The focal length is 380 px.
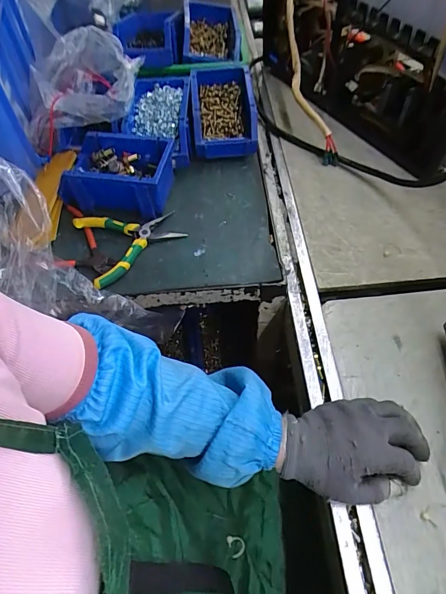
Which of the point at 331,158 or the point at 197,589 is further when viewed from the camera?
the point at 331,158

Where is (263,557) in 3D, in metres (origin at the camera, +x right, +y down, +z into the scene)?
(0.050, 0.319, 0.472)

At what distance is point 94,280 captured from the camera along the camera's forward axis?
49.7cm

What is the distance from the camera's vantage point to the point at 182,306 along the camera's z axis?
53.2 cm

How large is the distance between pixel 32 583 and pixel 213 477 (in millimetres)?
197

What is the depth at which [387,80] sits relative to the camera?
2.216 ft

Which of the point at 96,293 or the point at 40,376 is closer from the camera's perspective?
the point at 40,376

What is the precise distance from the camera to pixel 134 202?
53.0cm

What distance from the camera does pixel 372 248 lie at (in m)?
0.545

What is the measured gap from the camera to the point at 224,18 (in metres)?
0.692

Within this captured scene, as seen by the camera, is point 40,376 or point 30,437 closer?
point 30,437

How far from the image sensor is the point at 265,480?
0.503 metres

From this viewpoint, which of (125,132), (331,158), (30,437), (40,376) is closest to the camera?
(30,437)

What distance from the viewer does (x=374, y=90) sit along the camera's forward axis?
0.708m

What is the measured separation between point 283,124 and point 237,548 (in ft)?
2.200

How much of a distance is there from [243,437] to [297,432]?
6.2 cm

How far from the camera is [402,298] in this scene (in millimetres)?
507

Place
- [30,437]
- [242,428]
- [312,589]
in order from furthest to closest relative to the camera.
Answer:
[312,589] > [242,428] > [30,437]

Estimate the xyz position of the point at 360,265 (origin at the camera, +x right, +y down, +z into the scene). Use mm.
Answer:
(189, -44, 529)

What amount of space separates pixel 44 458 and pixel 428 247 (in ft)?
1.775

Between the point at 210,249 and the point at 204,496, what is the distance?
1.030ft

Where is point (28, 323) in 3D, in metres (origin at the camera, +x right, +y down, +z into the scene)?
(-0.145, 0.020, 0.285)
